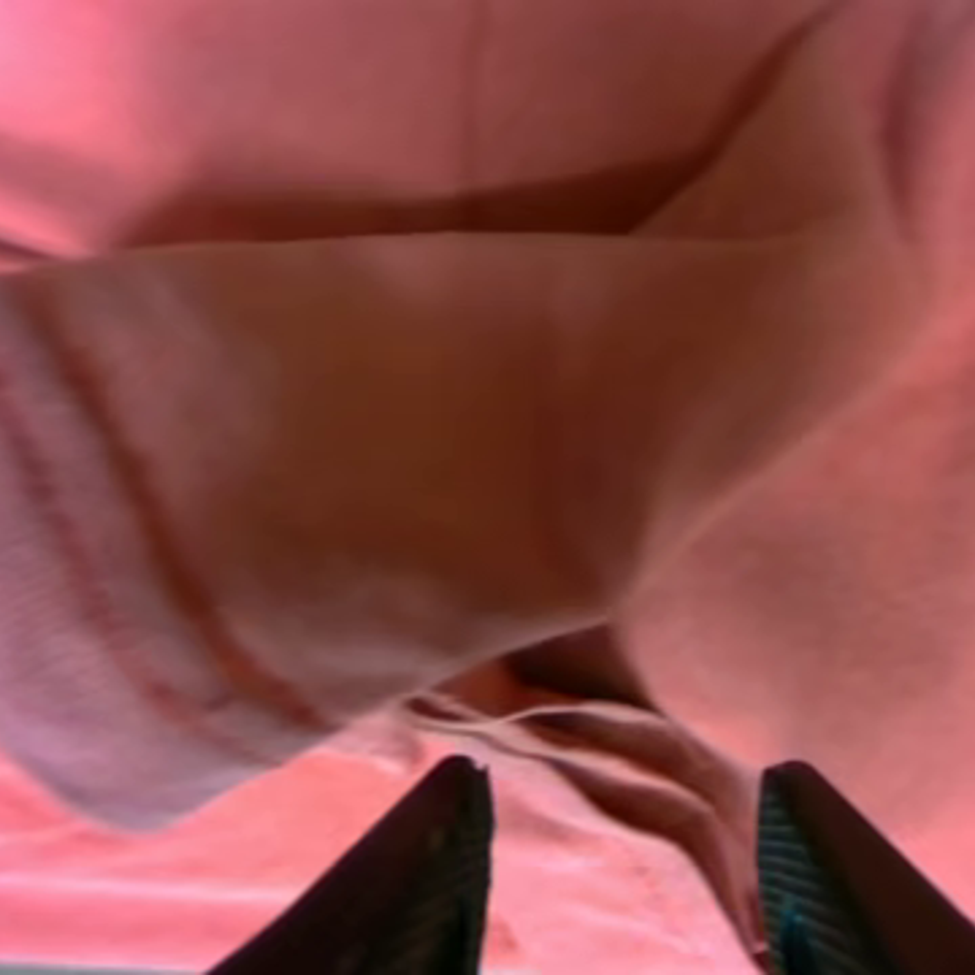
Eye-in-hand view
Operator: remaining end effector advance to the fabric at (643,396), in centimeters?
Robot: Estimated 5.4 cm.
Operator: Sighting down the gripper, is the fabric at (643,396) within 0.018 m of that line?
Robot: no
